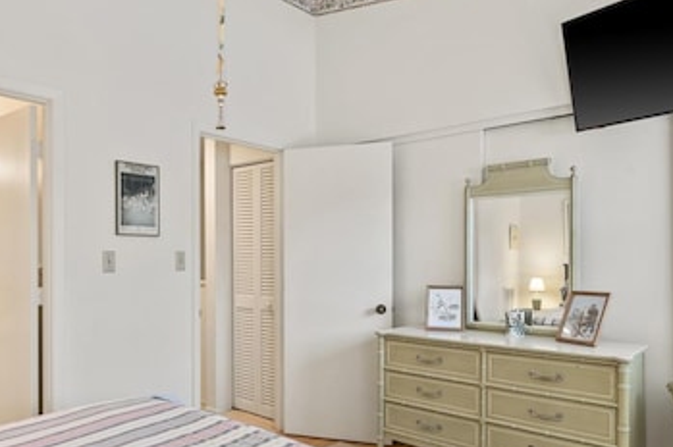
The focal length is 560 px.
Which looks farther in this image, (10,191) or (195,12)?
(195,12)

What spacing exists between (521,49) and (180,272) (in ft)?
7.81

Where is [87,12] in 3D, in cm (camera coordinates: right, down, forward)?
(-123, -103, 277)

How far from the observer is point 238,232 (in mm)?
4565

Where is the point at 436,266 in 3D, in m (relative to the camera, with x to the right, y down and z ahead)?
(0.65, 0.29, 3.73)

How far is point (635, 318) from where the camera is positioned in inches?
121

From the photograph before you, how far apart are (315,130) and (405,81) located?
75 cm

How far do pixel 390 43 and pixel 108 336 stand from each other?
104 inches

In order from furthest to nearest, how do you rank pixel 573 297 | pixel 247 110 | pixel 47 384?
pixel 247 110, pixel 573 297, pixel 47 384

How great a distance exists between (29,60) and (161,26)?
810mm

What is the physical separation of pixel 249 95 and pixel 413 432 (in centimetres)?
231

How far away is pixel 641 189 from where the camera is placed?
312 centimetres

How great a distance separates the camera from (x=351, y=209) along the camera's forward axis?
12.7 feet

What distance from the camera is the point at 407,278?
3.84 metres

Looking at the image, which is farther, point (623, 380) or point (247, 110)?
point (247, 110)

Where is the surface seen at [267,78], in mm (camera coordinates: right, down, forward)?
(-471, -957, 3807)

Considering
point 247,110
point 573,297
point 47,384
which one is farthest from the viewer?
point 247,110

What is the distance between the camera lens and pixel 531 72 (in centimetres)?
345

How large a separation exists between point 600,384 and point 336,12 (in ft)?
9.80

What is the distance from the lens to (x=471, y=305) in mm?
3508

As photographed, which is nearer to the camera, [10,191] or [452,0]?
[10,191]

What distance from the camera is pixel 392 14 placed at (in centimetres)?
396

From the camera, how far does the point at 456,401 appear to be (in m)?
3.06
